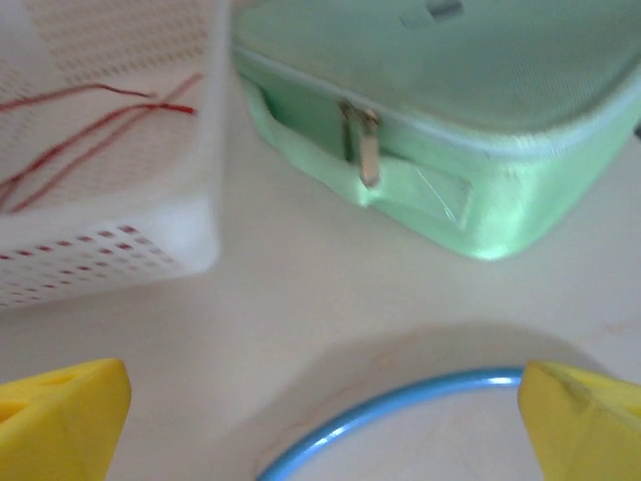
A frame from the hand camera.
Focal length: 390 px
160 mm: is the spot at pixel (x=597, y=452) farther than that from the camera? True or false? False.
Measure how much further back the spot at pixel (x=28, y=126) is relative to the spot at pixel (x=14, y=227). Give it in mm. 218 mm.
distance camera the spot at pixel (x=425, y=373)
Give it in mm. 192 mm.
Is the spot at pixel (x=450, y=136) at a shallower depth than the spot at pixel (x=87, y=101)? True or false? True.
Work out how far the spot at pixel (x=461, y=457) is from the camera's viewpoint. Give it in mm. 168 mm.
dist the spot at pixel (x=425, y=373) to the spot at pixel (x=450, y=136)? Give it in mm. 112 mm.
